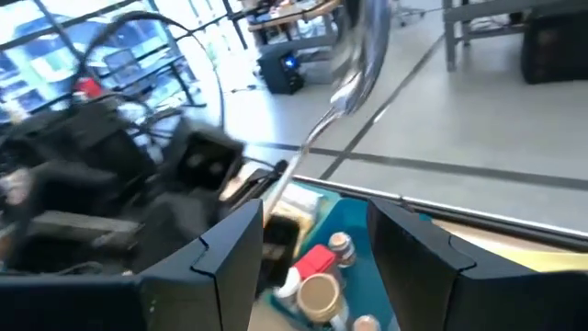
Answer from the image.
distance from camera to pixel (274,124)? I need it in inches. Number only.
132.7

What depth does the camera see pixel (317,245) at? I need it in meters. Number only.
0.516

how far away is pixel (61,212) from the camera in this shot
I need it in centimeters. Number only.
16.1

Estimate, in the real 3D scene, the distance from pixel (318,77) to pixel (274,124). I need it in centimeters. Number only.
95.1

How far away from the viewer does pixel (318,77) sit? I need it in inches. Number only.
149.9

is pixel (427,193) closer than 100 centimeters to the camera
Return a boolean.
False

